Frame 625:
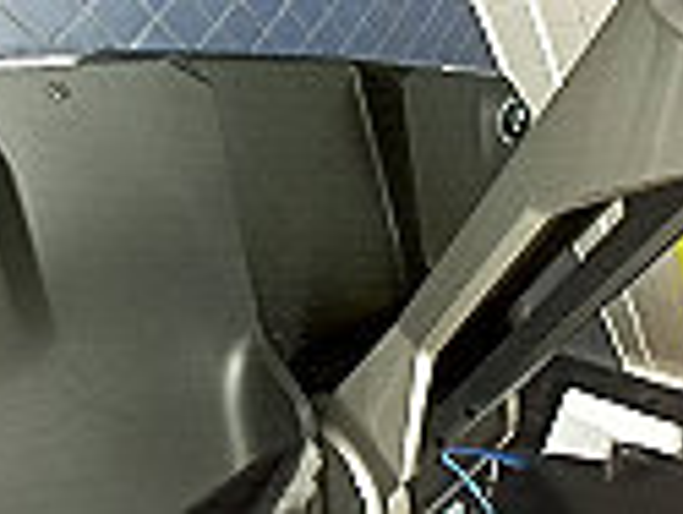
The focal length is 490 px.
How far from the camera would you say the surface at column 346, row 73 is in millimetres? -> around 466 millimetres
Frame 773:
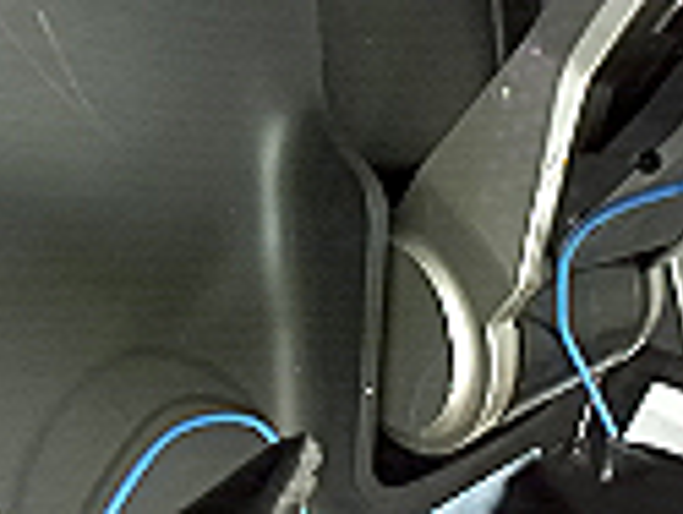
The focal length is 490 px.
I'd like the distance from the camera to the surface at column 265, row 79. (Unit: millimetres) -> around 230 millimetres
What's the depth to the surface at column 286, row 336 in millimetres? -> around 244 millimetres
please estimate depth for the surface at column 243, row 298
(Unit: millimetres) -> around 234 millimetres
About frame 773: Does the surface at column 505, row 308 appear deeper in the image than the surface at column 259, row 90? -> no
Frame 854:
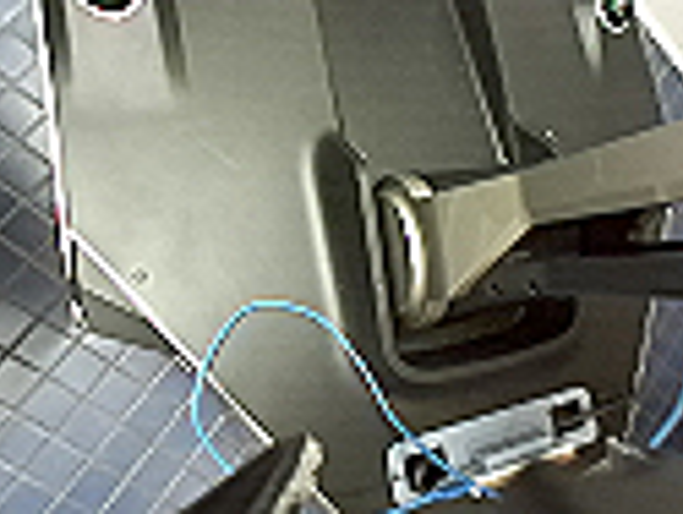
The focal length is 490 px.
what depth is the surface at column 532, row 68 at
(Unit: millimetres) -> around 520 millimetres
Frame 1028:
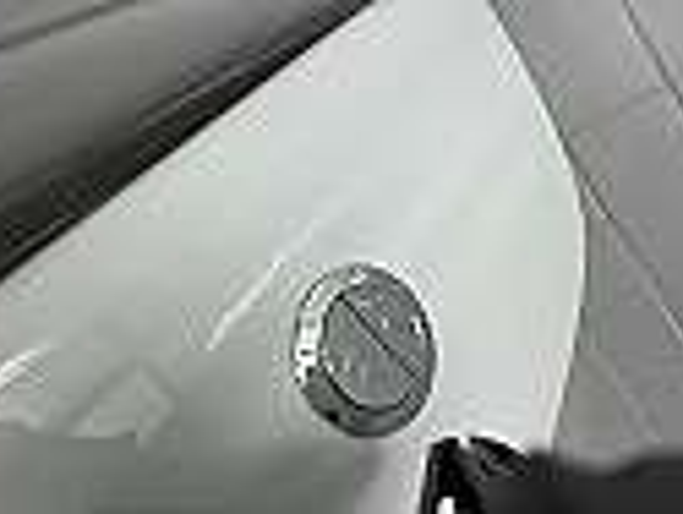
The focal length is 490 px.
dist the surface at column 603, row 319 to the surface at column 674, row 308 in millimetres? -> around 61 millimetres
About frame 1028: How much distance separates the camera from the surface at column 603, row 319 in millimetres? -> around 442 millimetres
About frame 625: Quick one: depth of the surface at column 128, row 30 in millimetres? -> around 549 millimetres
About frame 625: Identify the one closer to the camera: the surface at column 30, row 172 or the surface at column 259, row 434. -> the surface at column 30, row 172
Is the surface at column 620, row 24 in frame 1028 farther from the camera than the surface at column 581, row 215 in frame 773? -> yes
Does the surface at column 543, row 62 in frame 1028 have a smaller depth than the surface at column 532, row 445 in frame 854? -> yes
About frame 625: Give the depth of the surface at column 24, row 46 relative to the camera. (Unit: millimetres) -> around 495 millimetres
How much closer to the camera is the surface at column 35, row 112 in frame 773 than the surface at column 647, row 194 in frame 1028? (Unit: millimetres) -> 176 millimetres
